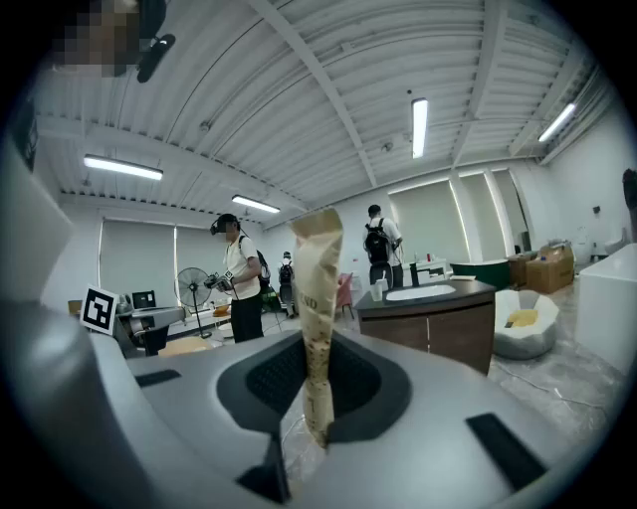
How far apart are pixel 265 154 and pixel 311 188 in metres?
1.47

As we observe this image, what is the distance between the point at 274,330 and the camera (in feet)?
9.01

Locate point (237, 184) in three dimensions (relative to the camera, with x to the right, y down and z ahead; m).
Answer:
(-1.464, -1.241, 2.313)

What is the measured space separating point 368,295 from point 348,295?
178.8cm

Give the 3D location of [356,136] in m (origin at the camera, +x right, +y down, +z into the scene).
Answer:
(0.512, -1.660, 1.760)

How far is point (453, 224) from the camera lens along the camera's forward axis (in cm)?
273.7

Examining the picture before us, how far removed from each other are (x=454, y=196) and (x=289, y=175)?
3.75 m

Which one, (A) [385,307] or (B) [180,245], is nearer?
(A) [385,307]

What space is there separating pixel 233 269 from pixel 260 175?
2058 millimetres

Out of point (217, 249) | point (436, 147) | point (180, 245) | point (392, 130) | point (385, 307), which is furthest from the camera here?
point (217, 249)

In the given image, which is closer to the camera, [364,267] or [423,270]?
[423,270]

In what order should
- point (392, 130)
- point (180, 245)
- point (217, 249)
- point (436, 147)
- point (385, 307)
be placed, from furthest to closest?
point (217, 249), point (180, 245), point (436, 147), point (392, 130), point (385, 307)

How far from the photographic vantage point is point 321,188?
3437mm

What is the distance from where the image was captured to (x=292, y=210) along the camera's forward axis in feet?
14.36

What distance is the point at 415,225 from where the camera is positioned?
3.13m

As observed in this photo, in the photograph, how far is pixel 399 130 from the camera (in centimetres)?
181.3

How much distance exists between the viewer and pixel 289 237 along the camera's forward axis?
4649 mm

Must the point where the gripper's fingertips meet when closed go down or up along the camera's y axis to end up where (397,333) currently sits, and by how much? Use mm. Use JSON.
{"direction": "down", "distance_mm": 398}

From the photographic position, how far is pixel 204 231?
353.5 cm

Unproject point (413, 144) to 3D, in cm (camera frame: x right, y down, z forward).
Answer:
(139.0, -164.4, 172.9)

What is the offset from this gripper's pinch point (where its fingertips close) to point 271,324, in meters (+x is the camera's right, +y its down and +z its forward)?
(-1.082, 1.505, 2.960)

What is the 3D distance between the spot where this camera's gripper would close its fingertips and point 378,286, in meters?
0.90

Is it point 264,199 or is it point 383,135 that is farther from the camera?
point 264,199

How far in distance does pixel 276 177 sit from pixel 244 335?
107.00 inches

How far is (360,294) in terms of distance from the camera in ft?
10.64

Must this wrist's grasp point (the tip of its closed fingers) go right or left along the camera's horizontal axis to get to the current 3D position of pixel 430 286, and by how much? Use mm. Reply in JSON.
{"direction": "right", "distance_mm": 815}

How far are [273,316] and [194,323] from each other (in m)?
1.89
